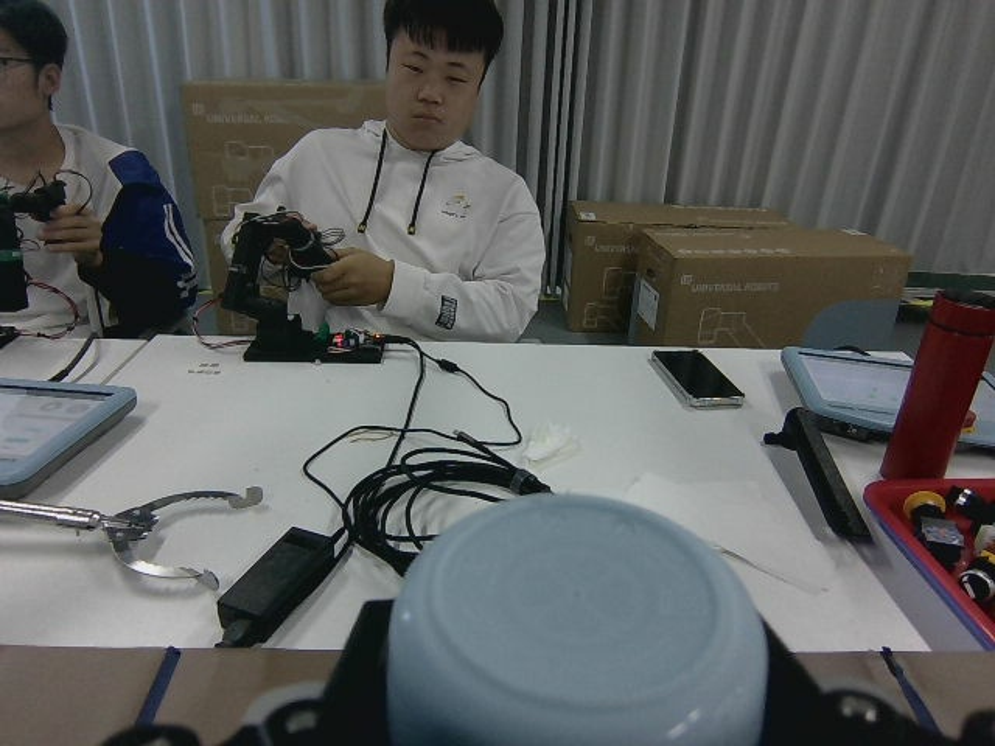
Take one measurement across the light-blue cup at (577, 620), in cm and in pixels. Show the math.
Real span ~ 5.8 cm
Edge pixels: (391, 620), (759, 620)
Span in the image = 759 - 391 = 368 px
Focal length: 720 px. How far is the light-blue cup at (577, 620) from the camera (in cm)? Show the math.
Distance from the camera = focal length * real span / span in the image = 720 * 5.8 / 368 = 11.3 cm
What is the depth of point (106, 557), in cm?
66.5
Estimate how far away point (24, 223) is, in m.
1.140
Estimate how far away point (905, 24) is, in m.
3.010
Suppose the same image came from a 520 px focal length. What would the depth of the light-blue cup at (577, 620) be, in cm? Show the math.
Distance from the camera = focal length * real span / span in the image = 520 * 5.8 / 368 = 8.2 cm
